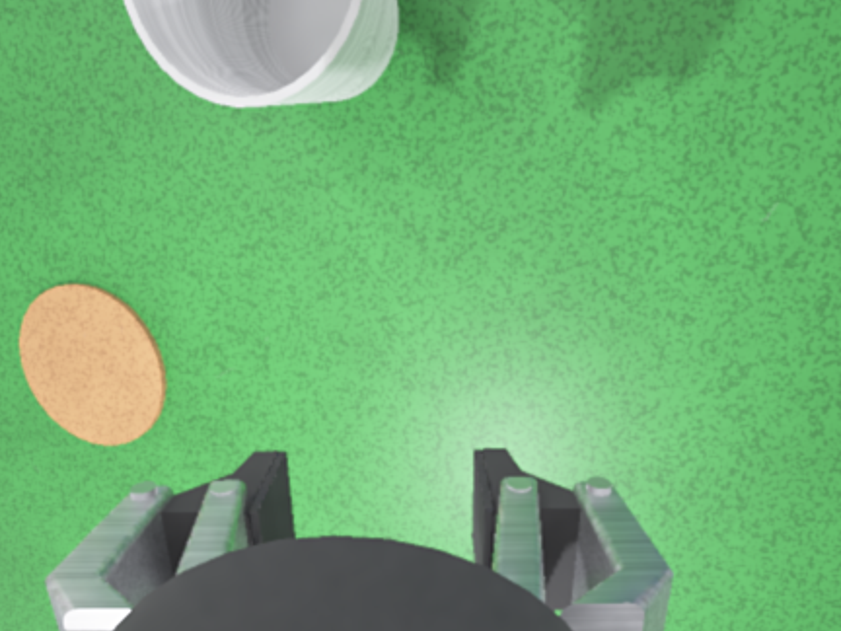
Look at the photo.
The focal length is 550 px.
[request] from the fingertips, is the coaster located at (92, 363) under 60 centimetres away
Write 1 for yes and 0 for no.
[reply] 1
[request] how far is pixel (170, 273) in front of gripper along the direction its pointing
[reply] Around 7.6 inches forward.
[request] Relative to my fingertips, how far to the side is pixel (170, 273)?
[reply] Something like 5.1 inches to the left.
